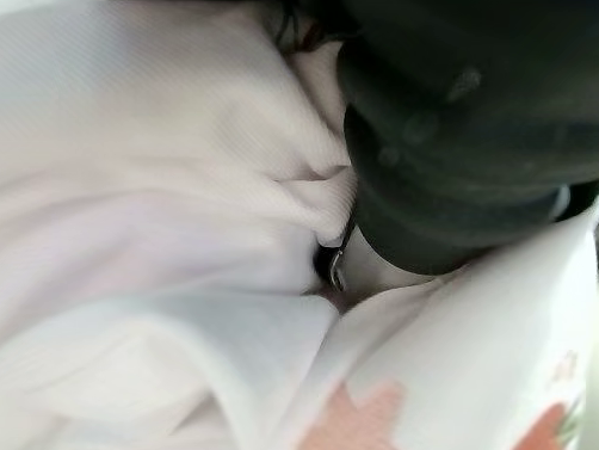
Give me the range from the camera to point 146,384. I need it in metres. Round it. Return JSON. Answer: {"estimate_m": 0.07}
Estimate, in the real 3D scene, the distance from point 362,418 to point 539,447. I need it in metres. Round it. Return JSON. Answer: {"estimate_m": 0.04}
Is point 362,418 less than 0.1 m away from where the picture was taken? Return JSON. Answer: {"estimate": true}
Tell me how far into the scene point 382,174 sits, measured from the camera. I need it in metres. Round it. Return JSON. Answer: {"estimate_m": 0.07}
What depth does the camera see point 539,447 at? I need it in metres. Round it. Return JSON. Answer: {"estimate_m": 0.08}
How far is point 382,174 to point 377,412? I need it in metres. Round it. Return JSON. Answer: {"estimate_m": 0.05}
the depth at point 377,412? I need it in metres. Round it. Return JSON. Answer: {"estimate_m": 0.08}
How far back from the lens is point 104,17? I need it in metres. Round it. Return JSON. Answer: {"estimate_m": 0.07}
